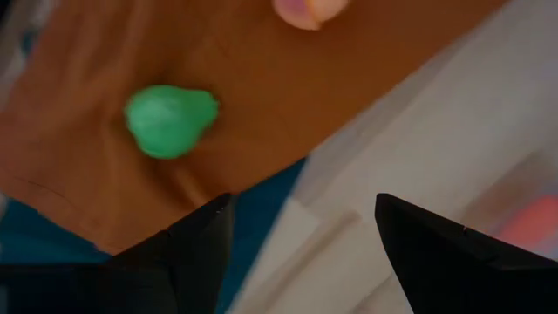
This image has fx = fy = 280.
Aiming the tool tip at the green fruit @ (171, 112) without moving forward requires 3.2 inches to the left and 0.8 inches up.
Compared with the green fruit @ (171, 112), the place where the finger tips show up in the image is lower.
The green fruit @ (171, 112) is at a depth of 7.2 inches.
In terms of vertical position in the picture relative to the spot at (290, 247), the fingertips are further up.
